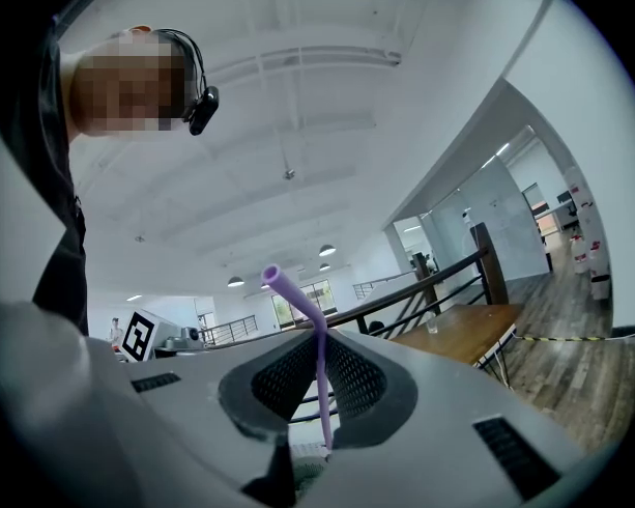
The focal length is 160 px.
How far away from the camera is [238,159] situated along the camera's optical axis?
2331mm

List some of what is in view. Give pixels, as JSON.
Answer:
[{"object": "thin purple straw", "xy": [320, 389]}]

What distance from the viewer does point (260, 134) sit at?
2.035 m

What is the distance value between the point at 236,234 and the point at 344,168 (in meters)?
3.729

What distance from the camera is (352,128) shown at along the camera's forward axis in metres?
2.307

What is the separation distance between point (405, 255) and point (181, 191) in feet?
17.463

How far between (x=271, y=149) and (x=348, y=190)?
101.45 inches

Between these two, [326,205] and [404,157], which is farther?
[326,205]

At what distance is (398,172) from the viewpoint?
2.249m

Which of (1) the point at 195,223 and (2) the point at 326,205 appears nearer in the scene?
(1) the point at 195,223

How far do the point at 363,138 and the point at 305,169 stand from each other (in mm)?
1377

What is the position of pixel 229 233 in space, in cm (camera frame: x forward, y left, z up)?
(444.0, 272.2, 62.2)

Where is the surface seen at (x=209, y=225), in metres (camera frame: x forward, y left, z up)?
(3.725, 2.928, 0.771)

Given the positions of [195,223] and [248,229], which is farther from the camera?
[248,229]

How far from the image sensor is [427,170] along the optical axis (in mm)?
1660

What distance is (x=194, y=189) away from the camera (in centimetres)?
248.6

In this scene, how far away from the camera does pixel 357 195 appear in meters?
4.224

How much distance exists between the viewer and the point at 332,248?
15.616 feet
